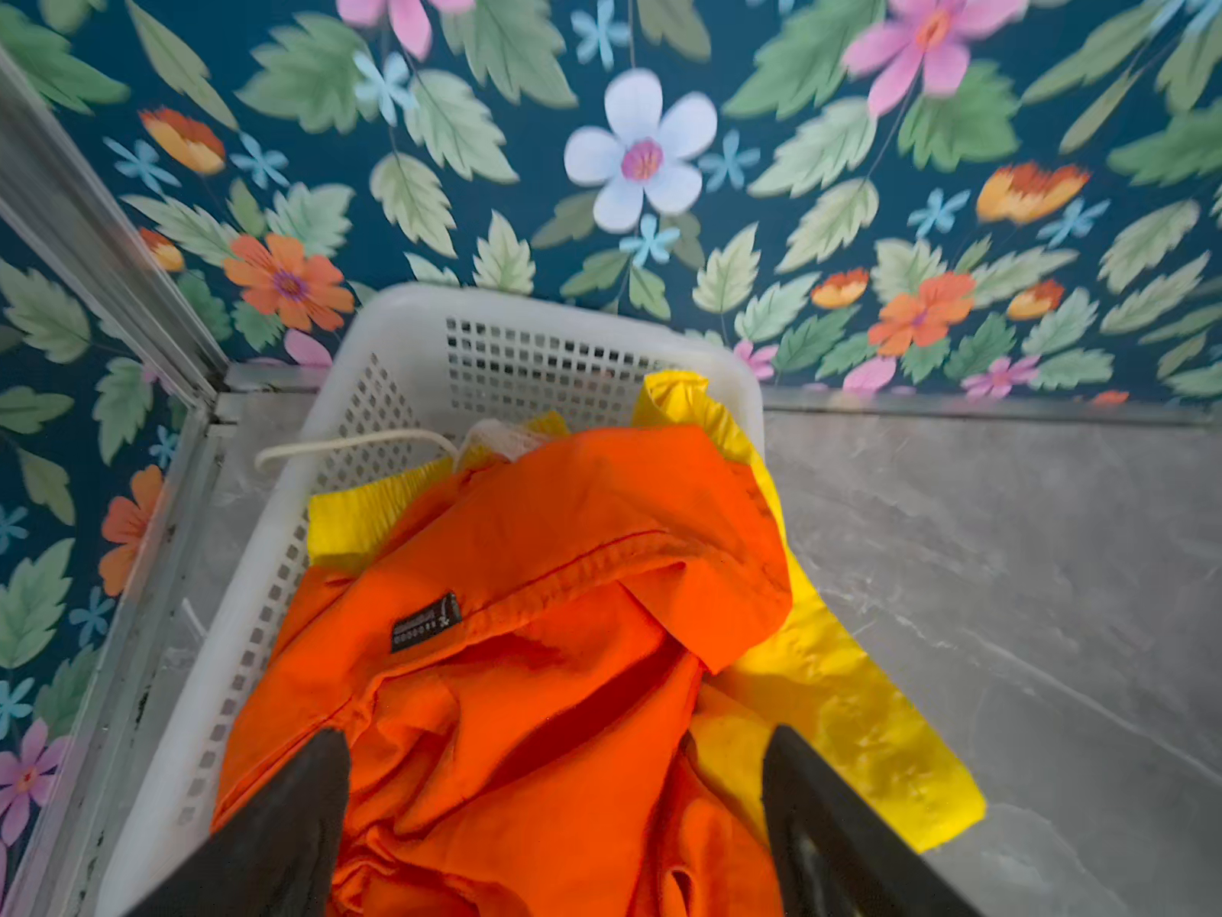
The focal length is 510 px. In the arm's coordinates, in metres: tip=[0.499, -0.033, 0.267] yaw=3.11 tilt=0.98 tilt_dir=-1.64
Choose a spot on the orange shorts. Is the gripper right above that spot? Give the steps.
Orange shorts: at (553, 571)
Spot straight below the gripper: (536, 765)
Gap right in the picture ≈ 0.005 m
Gap up in the picture ≈ 0.063 m
Picture right, in the arm's axes = (cos(yaw), sin(yaw)) = (cos(3.11), sin(3.11)) = (-1.000, 0.032)
Picture up, in the arm's axes = (-sin(yaw), cos(yaw)) = (-0.032, -1.000)
Move = gap right × picture right + gap up × picture up = 0.005 × (-1.000, 0.032) + 0.063 × (-0.032, -1.000) = (-0.007, -0.063) m
New position = tip + move = (0.499, -0.033) + (-0.007, -0.063) = (0.492, -0.096) m
Length of the move = √((-0.007)² + (-0.063)²) = 0.063 m
Lined up (within 0.02 m)? 0.063 ≥ 0.02, so no
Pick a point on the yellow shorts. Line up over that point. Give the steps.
Yellow shorts: at (847, 715)
Spot straight below the gripper: (536, 765)
Gap right in the picture ≈ 0.136 m
Gap up in the picture ≈ 0.016 m
Picture right, in the arm's axes = (cos(yaw), sin(yaw)) = (cos(3.11), sin(3.11)) = (-1.000, 0.032)
Picture up, in the arm's axes = (-sin(yaw), cos(yaw)) = (-0.032, -1.000)
Move = gap right × picture right + gap up × picture up = 0.136 × (-1.000, 0.032) + 0.016 × (-0.032, -1.000) = (-0.137, -0.012) m
New position = tip + move = (0.499, -0.033) + (-0.137, -0.012) = (0.362, -0.045) m
Length of the move = √((-0.137)² + (-0.012)²) = 0.138 m
Lined up before the move (within 0.02 m)? 0.138 ≥ 0.02, so no
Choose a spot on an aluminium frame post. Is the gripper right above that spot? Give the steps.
Aluminium frame post: at (55, 207)
Spot straight below the gripper: (536, 765)
Gap right in the picture ≈ -0.296 m
Gap up in the picture ≈ 0.283 m
Picture right, in the arm's axes = (cos(yaw), sin(yaw)) = (cos(3.11), sin(3.11)) = (-1.000, 0.032)
Picture up, in the arm's axes = (-sin(yaw), cos(yaw)) = (-0.032, -1.000)
Move = gap right × picture right + gap up × picture up = -0.296 × (-1.000, 0.032) + 0.283 × (-0.032, -1.000) = (0.287, -0.292) m
New position = tip + move = (0.499, -0.033) + (0.287, -0.292) = (0.786, -0.325) m
Length of the move = √(0.287² + (-0.292)²) = 0.409 m
Lined up (within 0.02 m)? 0.409 ≥ 0.02, so no
